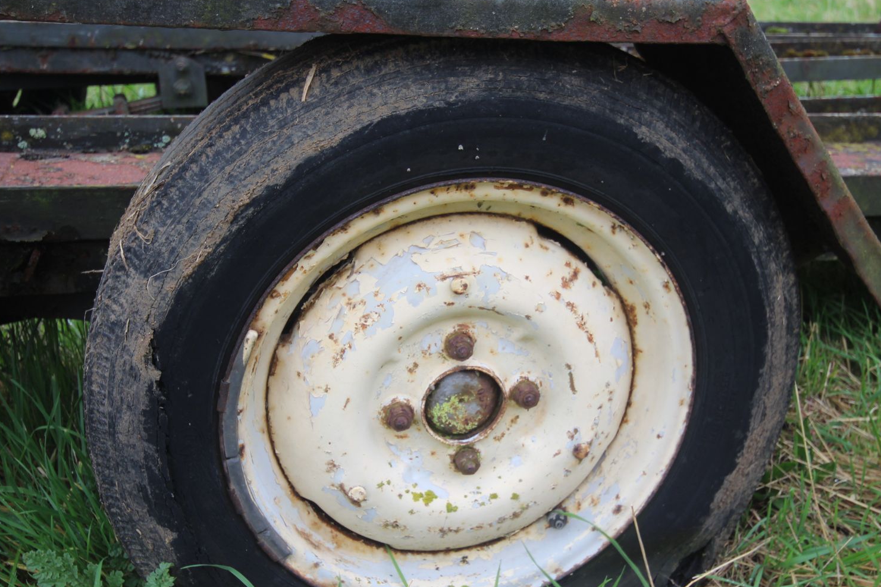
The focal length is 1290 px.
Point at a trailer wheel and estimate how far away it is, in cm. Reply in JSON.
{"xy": [441, 335], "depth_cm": 105.4}
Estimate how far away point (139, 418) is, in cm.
97.7
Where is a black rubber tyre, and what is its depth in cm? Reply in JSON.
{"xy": [365, 162], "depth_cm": 95.0}
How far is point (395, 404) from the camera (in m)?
1.051
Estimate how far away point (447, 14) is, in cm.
92.0
